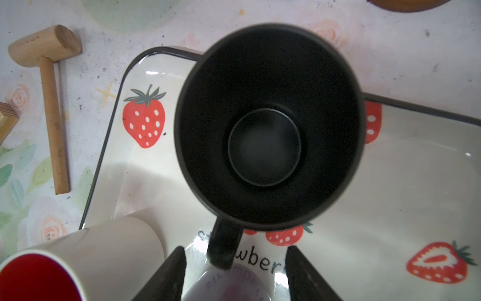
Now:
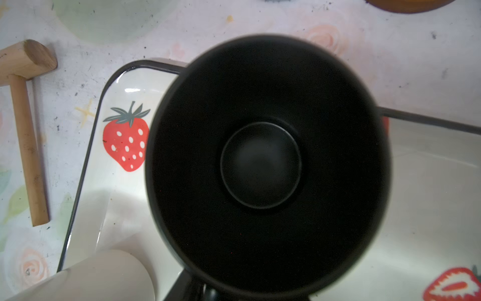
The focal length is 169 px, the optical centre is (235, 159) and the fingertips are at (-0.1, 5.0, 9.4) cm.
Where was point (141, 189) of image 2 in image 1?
[155, 165]
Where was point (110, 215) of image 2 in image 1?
[126, 187]
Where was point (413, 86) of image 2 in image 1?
[407, 78]
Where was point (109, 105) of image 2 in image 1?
[129, 87]
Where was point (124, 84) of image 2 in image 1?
[145, 67]
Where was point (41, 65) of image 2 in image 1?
[68, 49]
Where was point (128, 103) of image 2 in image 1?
[146, 86]
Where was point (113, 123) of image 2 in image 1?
[132, 103]
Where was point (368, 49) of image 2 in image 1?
[367, 44]
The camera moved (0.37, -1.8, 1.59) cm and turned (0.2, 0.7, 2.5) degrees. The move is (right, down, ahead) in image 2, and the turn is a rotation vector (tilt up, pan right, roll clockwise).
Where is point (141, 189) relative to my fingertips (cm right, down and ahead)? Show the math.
In image 1: (155, 165)
Lens distortion: small, but non-square pixels can throw off triangulation
Depth by eye ≈ 16.7 cm
Right of the camera ≈ -9.3 cm
Down from the camera ≈ 2.8 cm
Offset = (right, down, depth) - fingertips = (-9.3, 2.8, 16.7) - (-0.1, 5.0, 9.4) = (-9.2, -2.2, 7.3) cm
Between the fingers? no
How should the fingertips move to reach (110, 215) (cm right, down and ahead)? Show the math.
In image 1: (126, 187)
Lens distortion: small
With the camera's turn undone = (126, 187) rotated by (-0.2, -0.7, -2.5) degrees = (124, 193)
Shift in y = 193 - 215 = -22 px
Pixels from centre = 193 - 159 = 34 px
Depth = (focal length × move down - pixels from centre × move ahead) / shift = (169 × (-1.8) - 34 × 1.59) / (-22) = (-304.2 - 54.06) / (-22) = -358.26 / (-22) = 16.3 cm
Right of the camera ≈ -12.1 cm
Down from the camera ≈ 5.1 cm
Offset = (right, down, depth) - fingertips = (-12.1, 5.1, 16.3) - (-0.1, 5.0, 9.4) = (-12.0, 0.1, 6.9) cm
Between the fingers? no
